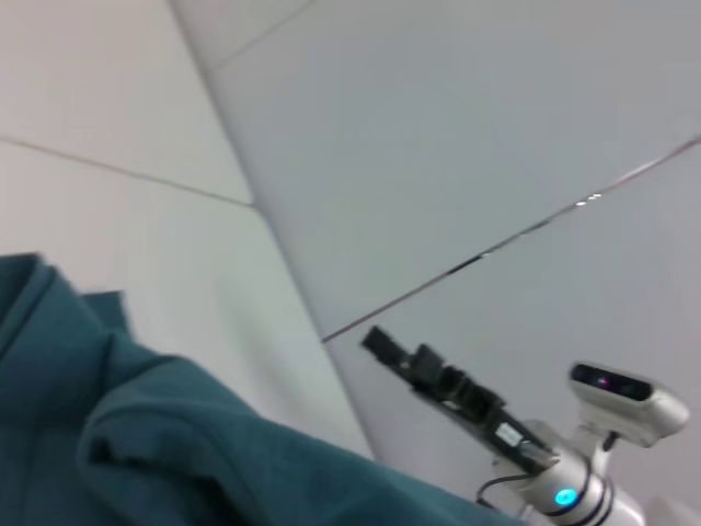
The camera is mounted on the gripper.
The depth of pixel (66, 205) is 48.2 centimeters.
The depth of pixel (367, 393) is 78.2 centimeters.
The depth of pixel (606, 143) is 70.1 centimeters.
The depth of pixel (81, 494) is 32.8 centimeters.
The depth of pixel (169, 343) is 51.3 centimeters.
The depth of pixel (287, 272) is 81.4 centimeters.
